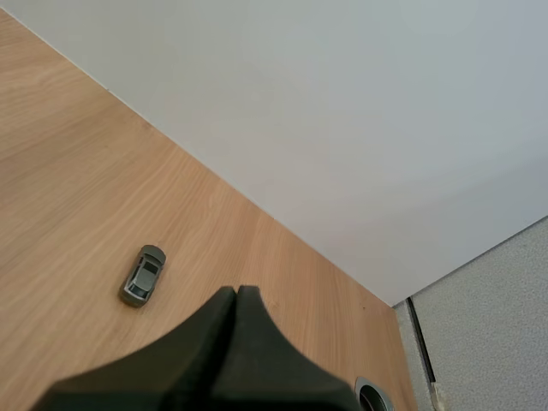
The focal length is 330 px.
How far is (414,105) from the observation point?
1.393 feet

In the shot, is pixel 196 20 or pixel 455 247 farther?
pixel 455 247

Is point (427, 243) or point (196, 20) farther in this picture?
point (427, 243)

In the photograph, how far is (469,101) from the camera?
1.354 feet

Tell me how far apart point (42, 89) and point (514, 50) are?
549 mm

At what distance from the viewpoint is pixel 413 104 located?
0.423 m

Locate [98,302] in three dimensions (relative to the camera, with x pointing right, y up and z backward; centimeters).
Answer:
(-15.1, -8.0, -28.0)

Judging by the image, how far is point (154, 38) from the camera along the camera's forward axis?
1.383 feet

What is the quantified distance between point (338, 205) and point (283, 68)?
221 mm

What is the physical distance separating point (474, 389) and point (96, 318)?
47.1 centimetres

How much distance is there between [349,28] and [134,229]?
13.18 inches

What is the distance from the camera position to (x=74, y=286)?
27.5 centimetres

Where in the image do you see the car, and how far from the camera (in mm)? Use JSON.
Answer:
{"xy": [143, 276], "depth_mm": 300}

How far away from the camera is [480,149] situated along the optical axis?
0.444 metres

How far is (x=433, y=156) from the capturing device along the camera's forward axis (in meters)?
0.458

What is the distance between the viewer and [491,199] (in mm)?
481

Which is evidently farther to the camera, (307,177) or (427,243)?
(427,243)

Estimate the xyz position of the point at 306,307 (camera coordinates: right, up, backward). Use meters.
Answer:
(0.042, -0.138, -0.463)
